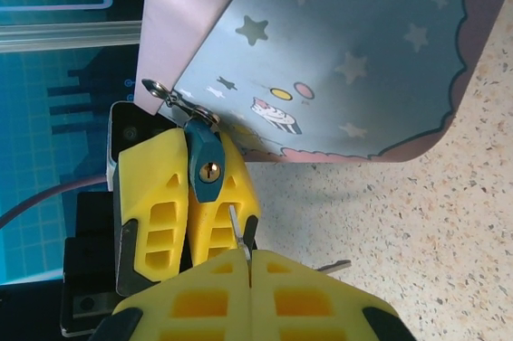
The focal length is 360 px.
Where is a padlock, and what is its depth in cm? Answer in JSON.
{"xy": [201, 154], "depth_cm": 12.6}
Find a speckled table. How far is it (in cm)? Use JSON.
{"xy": [461, 215], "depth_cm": 16.8}
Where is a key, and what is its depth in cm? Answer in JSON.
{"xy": [237, 230], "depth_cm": 15.1}
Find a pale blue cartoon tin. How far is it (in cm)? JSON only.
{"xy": [362, 34], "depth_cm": 7.6}
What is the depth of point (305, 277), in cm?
7.5
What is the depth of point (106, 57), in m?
0.815
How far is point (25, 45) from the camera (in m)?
0.761
